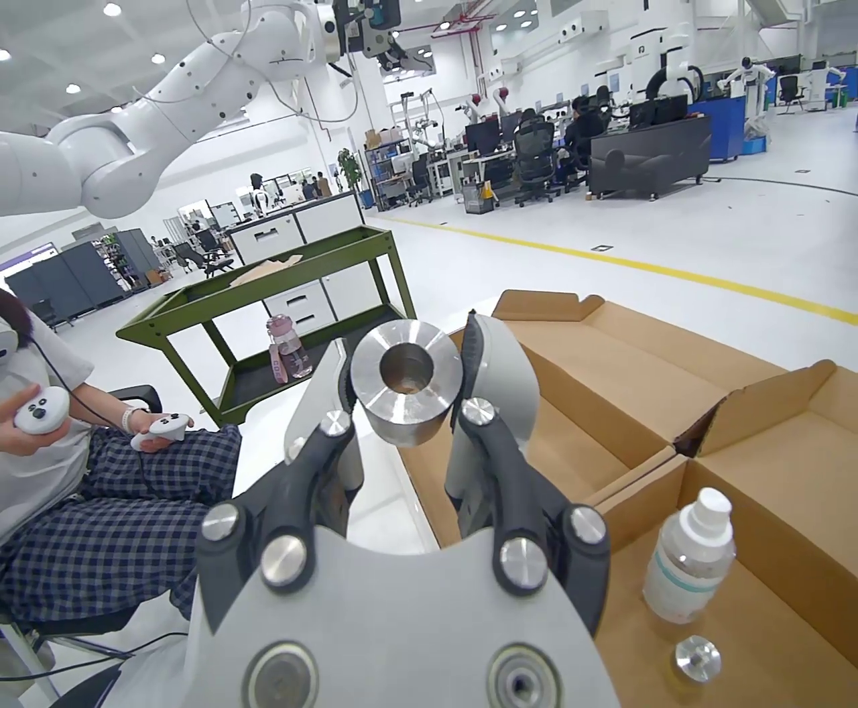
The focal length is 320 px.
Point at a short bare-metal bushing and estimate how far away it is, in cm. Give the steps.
Position in the image: (406, 367)
Endpoints: (362, 404), (458, 354)
Span in pixels = sqrt((458 - 362)^2 + (404 - 354)^2) = 108 px
True span: about 3.8 cm
Depth = focal length * true span / span in pixels = 320 * 3.8 / 108 = 11.3 cm
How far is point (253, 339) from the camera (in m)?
2.614
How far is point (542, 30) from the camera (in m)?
5.224
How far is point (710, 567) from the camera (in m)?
0.162
